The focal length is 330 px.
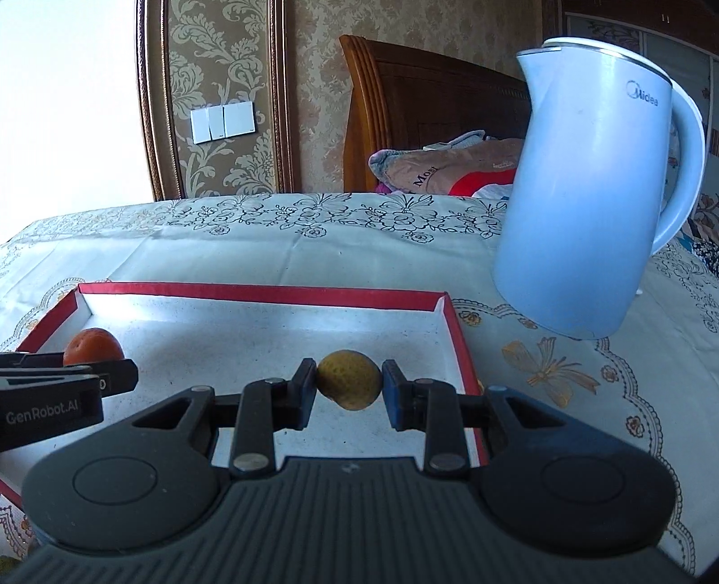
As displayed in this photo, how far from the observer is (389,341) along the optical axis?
0.755 ft

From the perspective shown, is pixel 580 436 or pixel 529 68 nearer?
pixel 580 436

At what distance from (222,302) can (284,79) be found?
84.6 centimetres

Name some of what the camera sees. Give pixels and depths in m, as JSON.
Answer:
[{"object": "tall light-blue kettle", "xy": [588, 202], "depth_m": 0.195}, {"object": "yellow fruit", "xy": [349, 380], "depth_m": 0.124}, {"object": "patterned tablecloth", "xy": [314, 234], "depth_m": 0.380}, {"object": "orange", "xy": [91, 345], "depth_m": 0.149}]

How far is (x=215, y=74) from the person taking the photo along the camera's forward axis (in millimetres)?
694

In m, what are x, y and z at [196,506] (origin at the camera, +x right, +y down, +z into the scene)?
(-0.025, 0.036, 0.042)

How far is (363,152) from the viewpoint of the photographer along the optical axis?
1052mm

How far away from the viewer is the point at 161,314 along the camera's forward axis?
0.244 metres

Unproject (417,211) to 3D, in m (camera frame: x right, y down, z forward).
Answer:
(0.094, -0.102, 0.450)

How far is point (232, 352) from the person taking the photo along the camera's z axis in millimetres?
221

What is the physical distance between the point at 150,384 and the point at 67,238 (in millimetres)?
426

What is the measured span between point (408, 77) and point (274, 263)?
3.555 feet

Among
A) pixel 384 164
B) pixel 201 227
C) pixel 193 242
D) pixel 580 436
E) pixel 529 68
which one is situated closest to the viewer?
pixel 580 436

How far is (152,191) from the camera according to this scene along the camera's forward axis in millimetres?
730

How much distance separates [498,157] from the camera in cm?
115.8

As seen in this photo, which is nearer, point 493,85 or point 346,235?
point 346,235

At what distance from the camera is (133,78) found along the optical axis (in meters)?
0.568

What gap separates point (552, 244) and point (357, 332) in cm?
16.7
